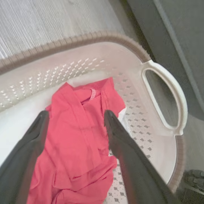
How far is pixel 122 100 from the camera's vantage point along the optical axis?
0.222 m

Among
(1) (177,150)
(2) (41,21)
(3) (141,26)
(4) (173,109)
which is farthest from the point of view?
(4) (173,109)

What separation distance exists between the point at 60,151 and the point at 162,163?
0.501 ft

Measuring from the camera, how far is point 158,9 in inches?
10.91

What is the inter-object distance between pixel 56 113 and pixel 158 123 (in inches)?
6.07

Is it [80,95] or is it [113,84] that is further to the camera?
[113,84]

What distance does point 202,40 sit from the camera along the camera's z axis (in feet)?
0.829

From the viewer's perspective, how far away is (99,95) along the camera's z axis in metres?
0.200

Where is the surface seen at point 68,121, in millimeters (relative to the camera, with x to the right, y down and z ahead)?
(-48, 28, 191)

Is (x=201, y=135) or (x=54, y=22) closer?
(x=54, y=22)

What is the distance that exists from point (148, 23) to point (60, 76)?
9.57 inches

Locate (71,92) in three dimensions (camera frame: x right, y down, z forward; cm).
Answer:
(-4.4, -1.3, 19.2)

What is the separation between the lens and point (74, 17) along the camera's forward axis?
12.55 inches

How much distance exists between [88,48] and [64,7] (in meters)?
0.221

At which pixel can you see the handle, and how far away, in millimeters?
(164, 96), 435 millimeters

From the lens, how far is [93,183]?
0.221 metres

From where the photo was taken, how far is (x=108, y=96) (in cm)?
20.9

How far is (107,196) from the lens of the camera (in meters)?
0.222
